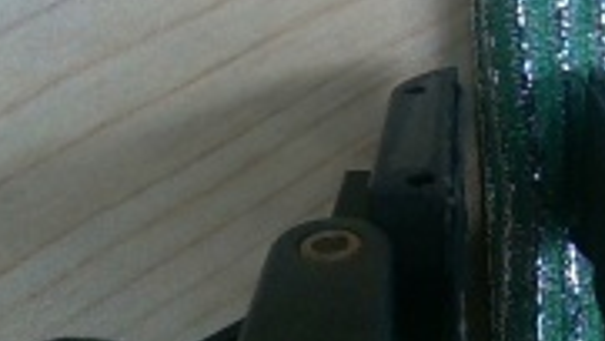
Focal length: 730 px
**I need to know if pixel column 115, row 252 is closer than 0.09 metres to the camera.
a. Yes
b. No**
b.

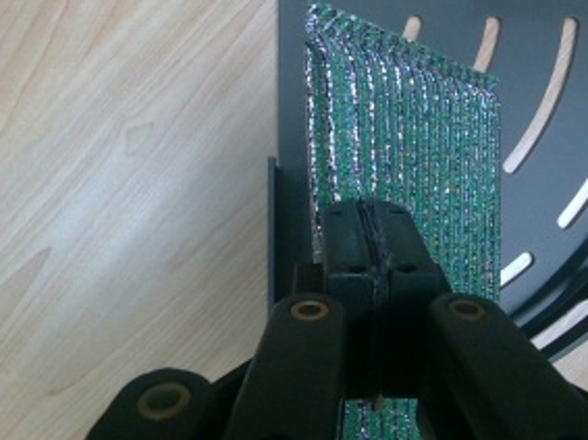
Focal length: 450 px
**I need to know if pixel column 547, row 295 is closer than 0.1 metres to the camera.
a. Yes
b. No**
b.

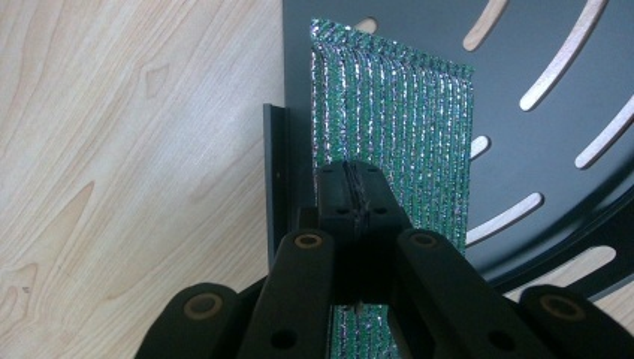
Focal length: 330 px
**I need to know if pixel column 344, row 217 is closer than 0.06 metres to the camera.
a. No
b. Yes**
a.

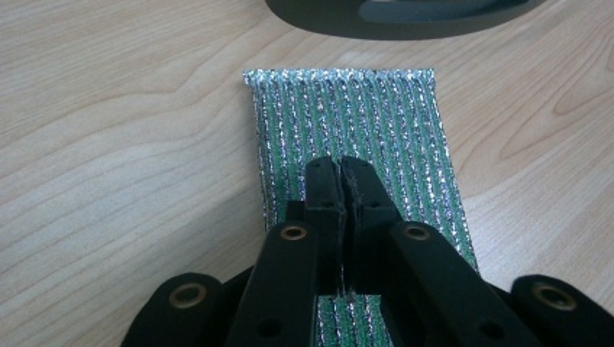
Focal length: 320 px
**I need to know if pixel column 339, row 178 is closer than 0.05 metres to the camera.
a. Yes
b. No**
b.

